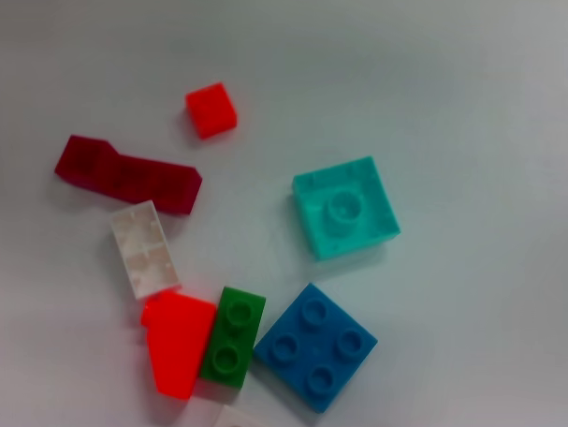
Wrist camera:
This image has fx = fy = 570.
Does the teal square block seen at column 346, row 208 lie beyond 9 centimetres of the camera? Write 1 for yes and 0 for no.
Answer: 1
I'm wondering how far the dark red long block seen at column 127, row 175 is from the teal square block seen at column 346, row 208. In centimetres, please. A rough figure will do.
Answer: 8 centimetres
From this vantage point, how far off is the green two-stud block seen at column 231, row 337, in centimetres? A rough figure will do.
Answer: 19 centimetres
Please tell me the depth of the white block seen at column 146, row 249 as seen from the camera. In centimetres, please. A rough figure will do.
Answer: 20 centimetres
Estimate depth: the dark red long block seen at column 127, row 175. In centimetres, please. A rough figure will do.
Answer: 20 centimetres
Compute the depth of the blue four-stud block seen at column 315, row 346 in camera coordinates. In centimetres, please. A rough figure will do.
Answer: 19 centimetres
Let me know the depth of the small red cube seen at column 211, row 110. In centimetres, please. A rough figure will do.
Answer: 22 centimetres
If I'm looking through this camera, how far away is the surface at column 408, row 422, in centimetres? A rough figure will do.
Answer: 20 centimetres
